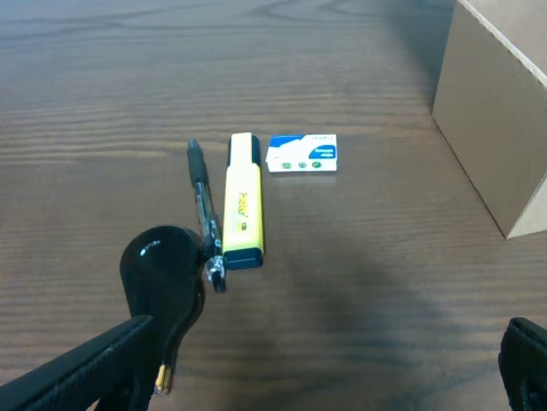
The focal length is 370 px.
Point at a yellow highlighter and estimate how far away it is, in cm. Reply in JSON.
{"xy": [242, 206], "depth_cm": 24.9}
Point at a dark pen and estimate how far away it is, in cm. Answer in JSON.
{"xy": [212, 250], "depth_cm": 23.3}
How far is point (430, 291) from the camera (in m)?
0.224
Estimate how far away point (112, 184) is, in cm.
28.6
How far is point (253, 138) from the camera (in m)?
0.290
